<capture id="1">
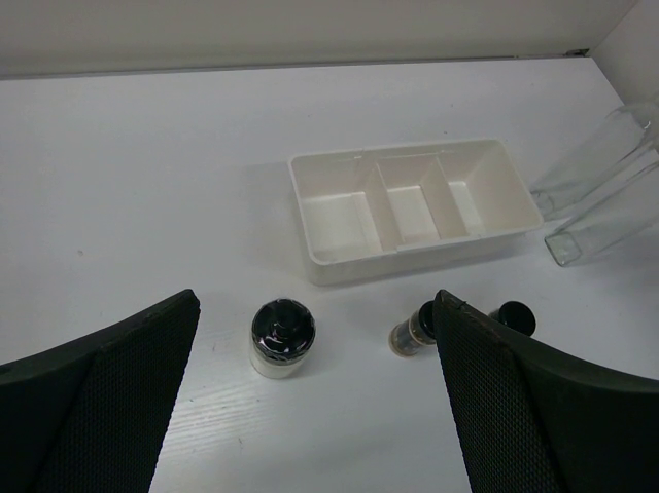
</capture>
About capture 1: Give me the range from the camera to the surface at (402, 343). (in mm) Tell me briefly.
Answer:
Roughly 451 millimeters from the viewpoint.
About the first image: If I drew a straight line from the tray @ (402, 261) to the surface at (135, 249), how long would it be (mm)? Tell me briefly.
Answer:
roughly 322 millimeters
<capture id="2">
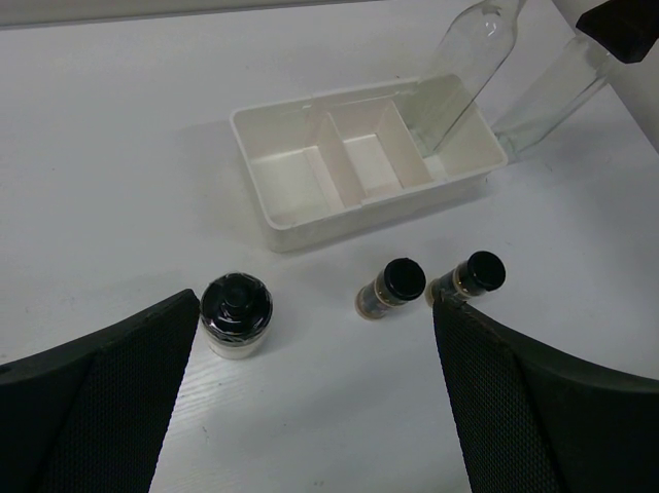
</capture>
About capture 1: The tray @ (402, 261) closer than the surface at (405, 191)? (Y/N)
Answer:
Y
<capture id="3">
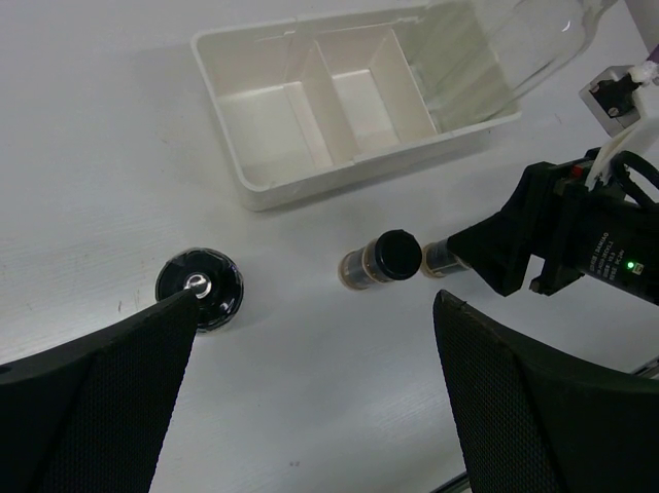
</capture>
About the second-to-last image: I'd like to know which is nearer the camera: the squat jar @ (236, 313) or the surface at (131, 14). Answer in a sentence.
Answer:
The squat jar @ (236, 313) is closest.
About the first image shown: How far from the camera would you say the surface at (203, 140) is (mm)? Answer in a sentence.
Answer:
The camera is 566 millimeters from the surface at (203, 140).
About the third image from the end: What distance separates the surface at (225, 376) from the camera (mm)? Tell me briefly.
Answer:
About 441 millimeters from the camera.
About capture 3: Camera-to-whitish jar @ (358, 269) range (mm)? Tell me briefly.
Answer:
About 366 millimeters from the camera.
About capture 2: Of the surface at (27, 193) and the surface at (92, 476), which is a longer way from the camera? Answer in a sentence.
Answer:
That would be the surface at (27, 193).
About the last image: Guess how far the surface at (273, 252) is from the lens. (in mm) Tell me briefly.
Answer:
Somewhere near 399 millimeters.
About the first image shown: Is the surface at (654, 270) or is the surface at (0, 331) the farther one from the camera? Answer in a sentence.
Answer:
The surface at (654, 270) is further away.
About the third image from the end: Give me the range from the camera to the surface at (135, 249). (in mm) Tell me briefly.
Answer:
Depth: 483 millimeters.
